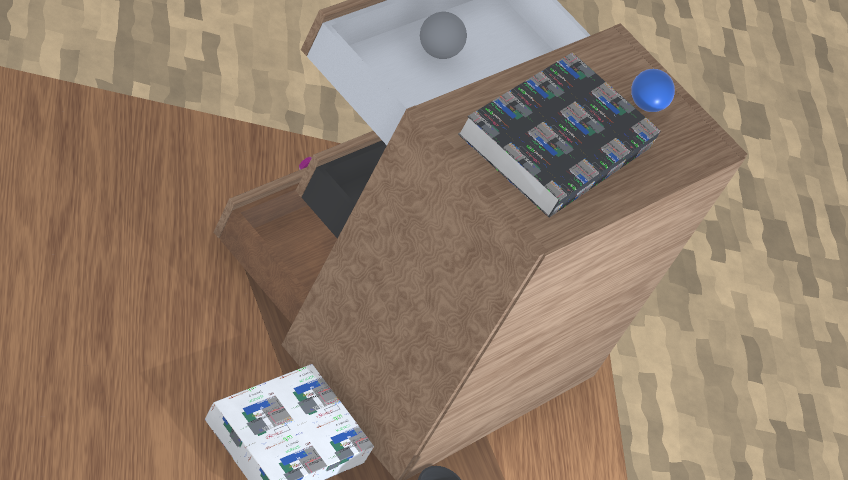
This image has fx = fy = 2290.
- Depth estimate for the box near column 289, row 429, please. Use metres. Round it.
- roughly 3.0 m
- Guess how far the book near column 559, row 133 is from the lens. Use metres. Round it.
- roughly 2.9 m
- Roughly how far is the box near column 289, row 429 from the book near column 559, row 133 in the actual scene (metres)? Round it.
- roughly 0.5 m
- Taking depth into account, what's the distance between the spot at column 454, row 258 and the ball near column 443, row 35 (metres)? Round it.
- roughly 0.3 m
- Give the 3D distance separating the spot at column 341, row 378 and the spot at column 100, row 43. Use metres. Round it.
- roughly 1.8 m
